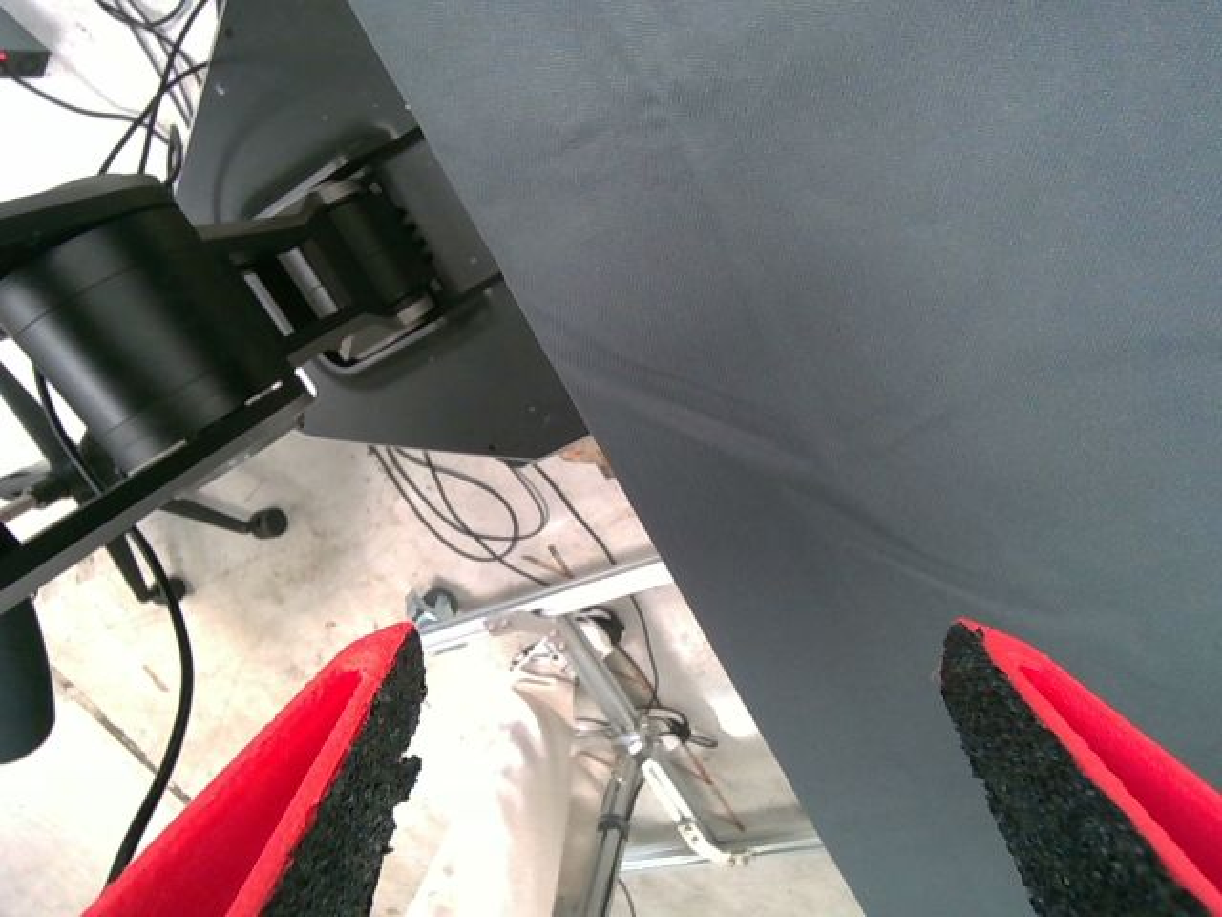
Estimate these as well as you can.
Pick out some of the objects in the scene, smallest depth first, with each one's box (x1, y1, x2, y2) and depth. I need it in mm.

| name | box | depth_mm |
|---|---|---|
| metal tripod stand | [420, 558, 821, 917] | 1478 |
| black floor cable | [369, 447, 548, 586] | 1487 |
| black floor cable | [645, 705, 720, 749] | 1580 |

